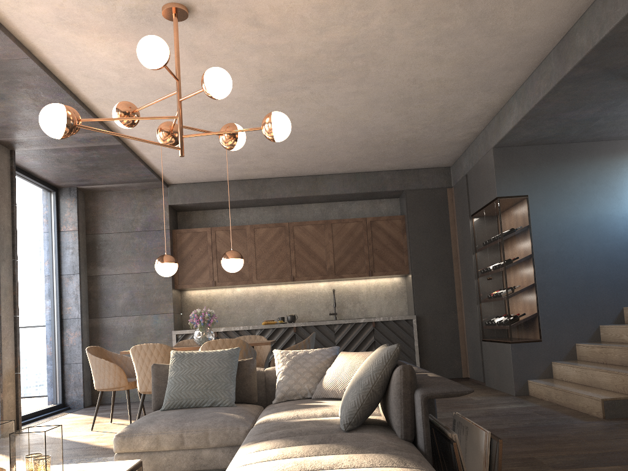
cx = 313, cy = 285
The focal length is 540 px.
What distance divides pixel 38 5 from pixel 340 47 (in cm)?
212

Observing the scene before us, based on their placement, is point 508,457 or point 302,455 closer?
point 302,455

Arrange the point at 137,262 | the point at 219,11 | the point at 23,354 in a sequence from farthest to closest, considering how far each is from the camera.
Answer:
the point at 137,262, the point at 23,354, the point at 219,11

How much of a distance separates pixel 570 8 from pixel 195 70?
9.45 ft

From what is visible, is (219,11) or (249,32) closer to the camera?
(219,11)

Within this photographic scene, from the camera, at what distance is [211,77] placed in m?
3.26

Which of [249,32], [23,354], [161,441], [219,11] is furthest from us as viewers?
[23,354]

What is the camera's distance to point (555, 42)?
4378 millimetres

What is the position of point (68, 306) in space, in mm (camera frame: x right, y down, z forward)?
(-3308, 294, 7312)

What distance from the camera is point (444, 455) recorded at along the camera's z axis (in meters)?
2.62

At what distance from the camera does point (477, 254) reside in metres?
6.89

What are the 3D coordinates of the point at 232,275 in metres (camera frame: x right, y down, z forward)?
(-1.18, -0.14, 7.82)

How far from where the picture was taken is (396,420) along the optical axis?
100 inches

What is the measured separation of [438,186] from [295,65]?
3839mm

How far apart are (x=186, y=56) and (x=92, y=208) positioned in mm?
4199

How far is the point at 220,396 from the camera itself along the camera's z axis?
148 inches

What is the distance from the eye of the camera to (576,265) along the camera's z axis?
5971 mm

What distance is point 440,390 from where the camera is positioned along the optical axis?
2.45m

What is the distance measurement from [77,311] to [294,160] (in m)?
3.55

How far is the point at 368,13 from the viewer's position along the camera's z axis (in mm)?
3797

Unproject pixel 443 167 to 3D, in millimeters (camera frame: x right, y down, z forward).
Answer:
(1867, -1699, 7796)

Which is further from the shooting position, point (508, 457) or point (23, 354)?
point (23, 354)

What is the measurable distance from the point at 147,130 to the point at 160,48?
2.72 meters
